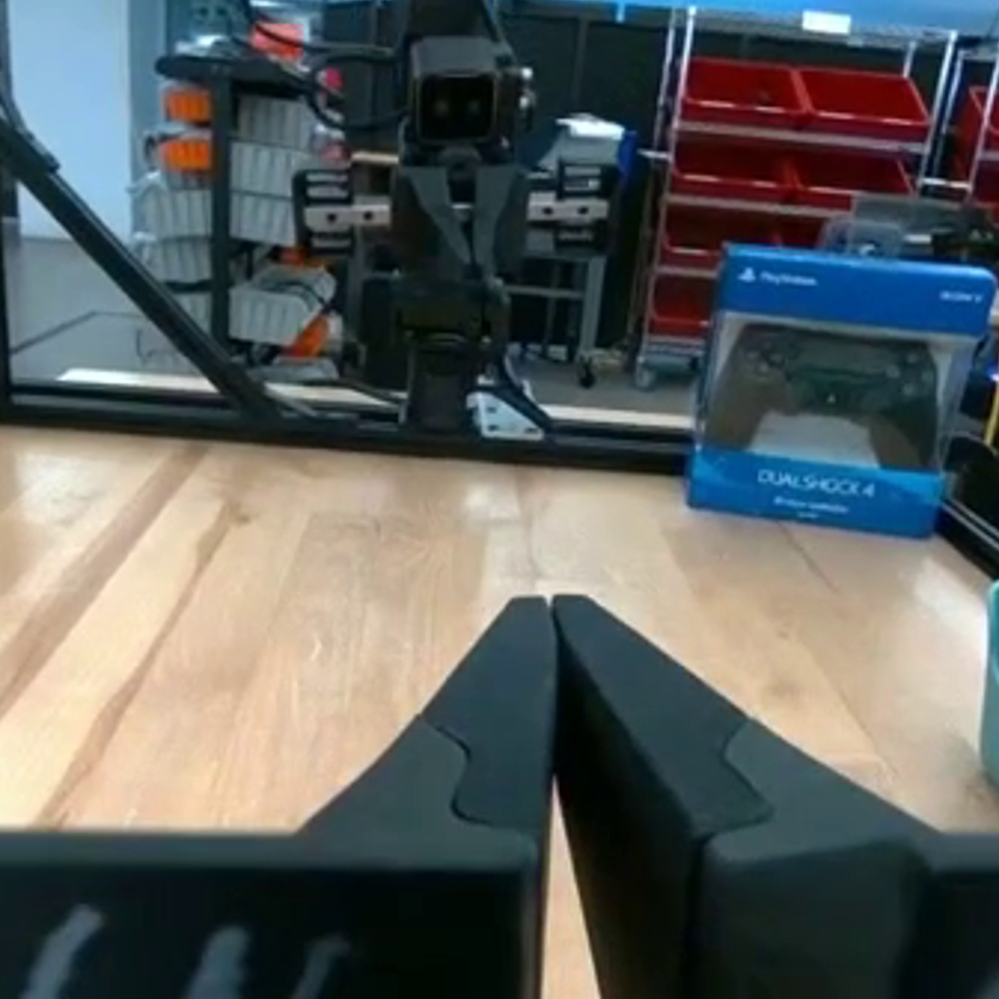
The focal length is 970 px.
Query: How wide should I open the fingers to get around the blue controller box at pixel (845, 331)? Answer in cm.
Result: ~16.5 centimetres.
